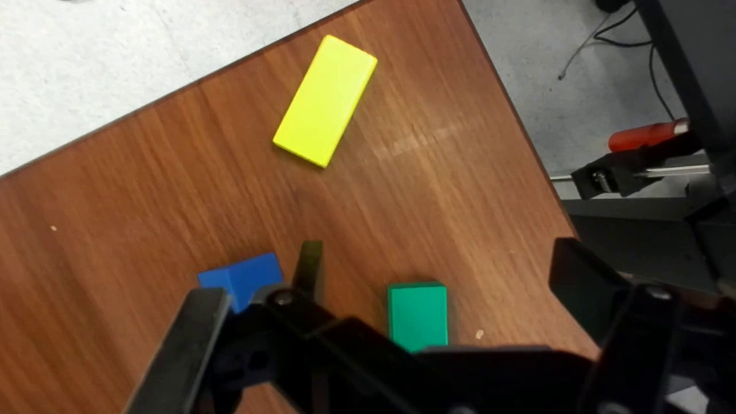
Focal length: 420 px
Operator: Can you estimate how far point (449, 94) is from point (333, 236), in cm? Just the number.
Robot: 10
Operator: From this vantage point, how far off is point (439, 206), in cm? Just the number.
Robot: 23
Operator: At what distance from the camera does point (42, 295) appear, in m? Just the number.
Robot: 0.22
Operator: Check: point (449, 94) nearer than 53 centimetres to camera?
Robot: Yep
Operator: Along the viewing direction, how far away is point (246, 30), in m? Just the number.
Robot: 0.23
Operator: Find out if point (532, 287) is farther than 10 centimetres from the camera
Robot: Yep
